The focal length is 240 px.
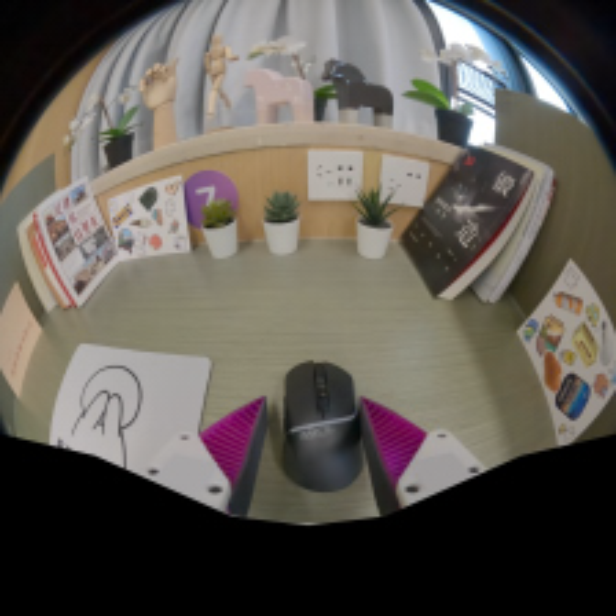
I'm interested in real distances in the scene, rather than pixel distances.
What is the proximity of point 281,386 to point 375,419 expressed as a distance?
0.11 meters

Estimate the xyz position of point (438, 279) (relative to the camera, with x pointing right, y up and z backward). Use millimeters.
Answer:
(180, 39, -298)

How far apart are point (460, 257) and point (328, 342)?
0.21 m

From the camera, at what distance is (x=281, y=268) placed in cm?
35.1

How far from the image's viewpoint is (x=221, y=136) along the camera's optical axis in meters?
0.29

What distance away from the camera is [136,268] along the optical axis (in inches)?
14.78

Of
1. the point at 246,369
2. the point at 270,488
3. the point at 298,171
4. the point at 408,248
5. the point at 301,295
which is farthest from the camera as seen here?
the point at 408,248

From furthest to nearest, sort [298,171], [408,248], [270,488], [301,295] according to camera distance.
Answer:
[408,248] > [298,171] > [301,295] > [270,488]

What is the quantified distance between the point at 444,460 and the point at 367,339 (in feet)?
0.60

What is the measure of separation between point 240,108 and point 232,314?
658mm

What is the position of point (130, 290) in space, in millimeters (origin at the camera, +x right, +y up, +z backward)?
(-301, 29, -324)

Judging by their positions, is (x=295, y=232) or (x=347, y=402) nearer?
(x=347, y=402)

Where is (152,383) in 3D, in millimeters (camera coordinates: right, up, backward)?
(-163, -80, -203)

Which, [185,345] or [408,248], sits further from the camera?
[408,248]

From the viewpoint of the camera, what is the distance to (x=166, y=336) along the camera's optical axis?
25.2 cm

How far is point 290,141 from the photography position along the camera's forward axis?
0.995 ft

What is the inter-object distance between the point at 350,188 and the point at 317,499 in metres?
0.40

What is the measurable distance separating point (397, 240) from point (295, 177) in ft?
0.71

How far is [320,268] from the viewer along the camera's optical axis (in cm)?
35.0

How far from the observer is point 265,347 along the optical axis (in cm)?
24.4

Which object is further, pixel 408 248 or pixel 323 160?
pixel 408 248

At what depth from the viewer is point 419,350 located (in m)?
0.24

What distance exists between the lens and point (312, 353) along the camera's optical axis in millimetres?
239
